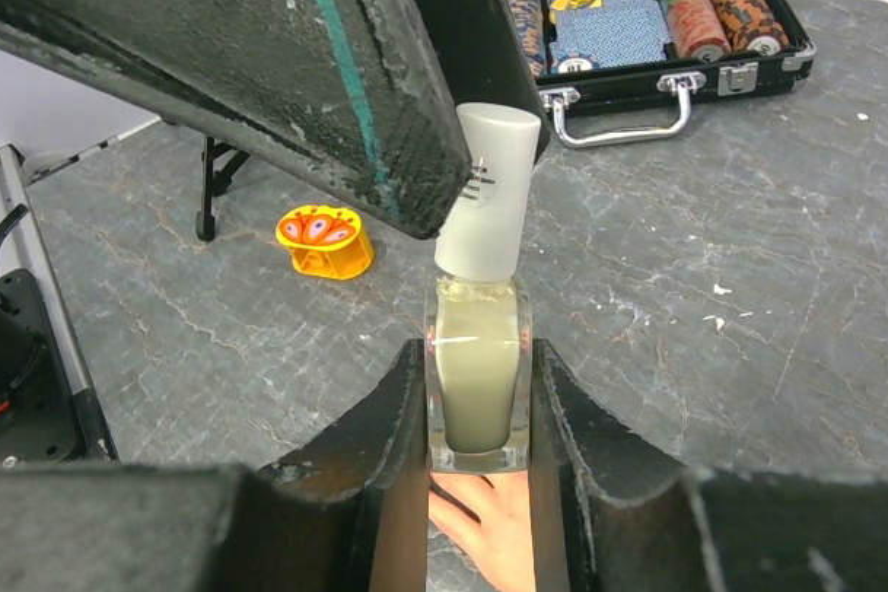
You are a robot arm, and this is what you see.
Query: If the white cap seen at (481,231) were shoved sideways into the orange toy, which side of the white cap seen at (481,231) would take the hit, left or right, as the camera sees it?
(A) right (B) left
Result: B
Query: If the white cap seen at (481,231) stays put and the orange toy is nudged so they touch, which way is the orange toy nudged, right or left, as the camera sees it?
(A) left (B) right
Result: B
Query: Rebuilding this photo as paper cutout layers, should the white cap seen at (481,231) be placed behind the orange toy?
(A) no (B) yes
Result: A
Query: If the camera fired its flash, would the orange toy catch less of that light than the white cap seen at (481,231)?
(A) yes (B) no
Result: A
